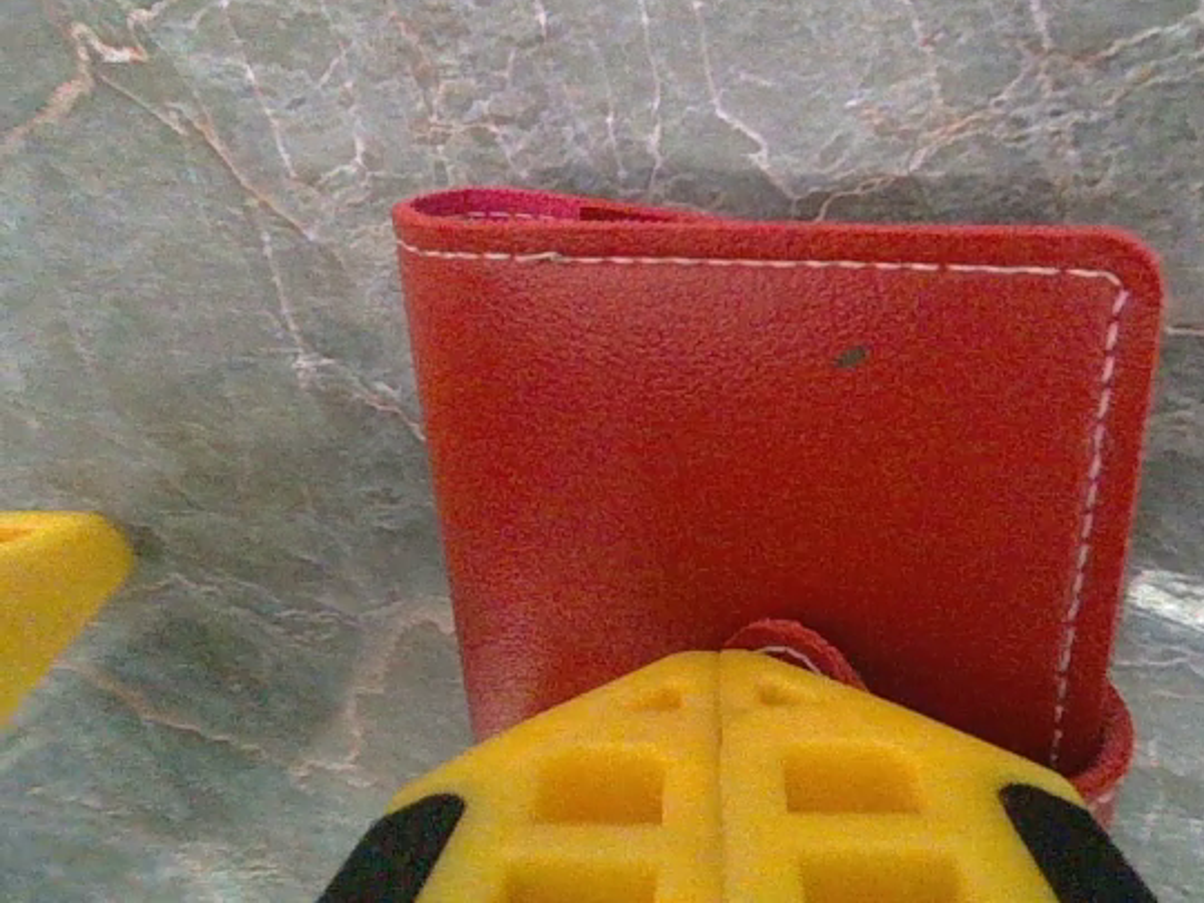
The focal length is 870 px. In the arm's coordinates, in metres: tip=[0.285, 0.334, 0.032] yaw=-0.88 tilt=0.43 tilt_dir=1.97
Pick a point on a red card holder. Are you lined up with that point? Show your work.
Red card holder: at (705, 424)
Going straight down, the gripper lands at: (777, 608)
Error right in the picture ≈ -0.002 m
Error up in the picture ≈ 0.031 m
Picture right, in the arm's axes = (cos(yaw), sin(yaw)) = (cos(-0.88), sin(-0.88)) = (0.637, -0.771)
Picture up, in the arm's axes = (-sin(yaw), cos(yaw)) = (0.771, 0.637)
Move = error right × picture right + error up × picture up = -0.002 × (0.637, -0.771) + 0.031 × (0.771, 0.637) = (0.023, 0.021) m
Target = tip + move = (0.285, 0.334) + (0.023, 0.021) = (0.308, 0.355) m
Distance to move = √(0.023² + 0.021²) = 0.031 m
Lined up (within 0.02 m)? 0.031 ≥ 0.02, so no
